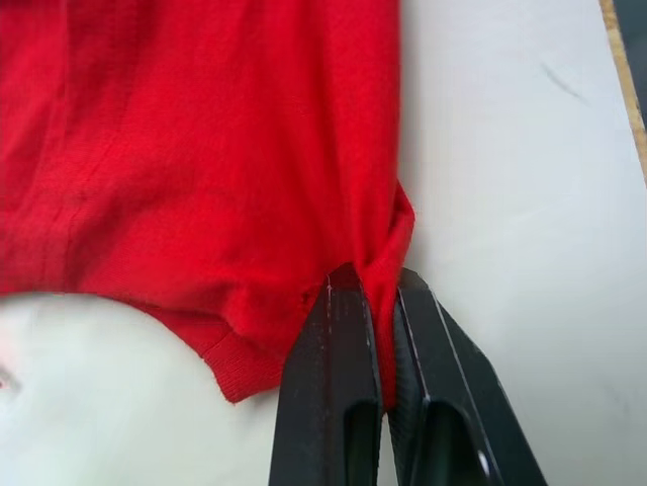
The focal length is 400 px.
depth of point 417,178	10.1 centimeters
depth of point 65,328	12.8 centimeters
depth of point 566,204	9.5 centimeters
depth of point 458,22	10.7 centimeters
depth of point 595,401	8.7 centimeters
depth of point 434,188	10.0 centimeters
